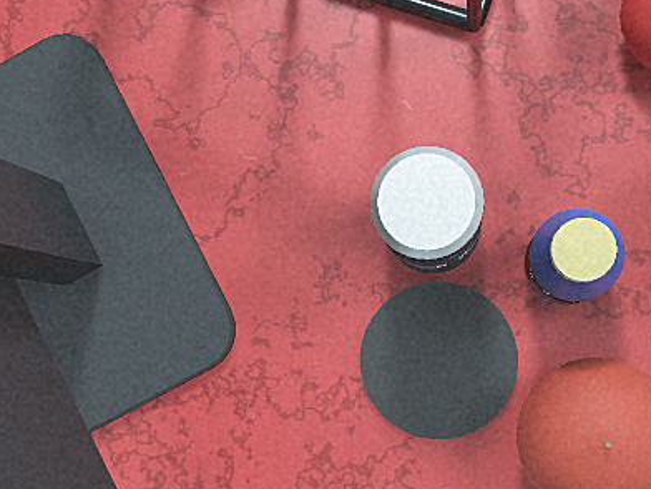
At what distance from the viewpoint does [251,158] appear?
29.24 inches

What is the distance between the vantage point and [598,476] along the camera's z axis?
635 mm

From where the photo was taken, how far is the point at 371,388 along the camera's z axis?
72.1 centimetres

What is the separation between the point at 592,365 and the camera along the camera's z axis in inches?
25.94

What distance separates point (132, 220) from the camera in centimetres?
73.7

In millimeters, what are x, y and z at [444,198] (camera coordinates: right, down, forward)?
(55, -21, 595)

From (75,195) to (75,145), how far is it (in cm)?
2.9

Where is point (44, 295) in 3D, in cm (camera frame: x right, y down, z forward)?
(-16.5, 3.0, 74.0)

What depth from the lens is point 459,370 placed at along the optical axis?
71.7 centimetres

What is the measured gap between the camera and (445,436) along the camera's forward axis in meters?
0.715

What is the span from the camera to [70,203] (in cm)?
73.8
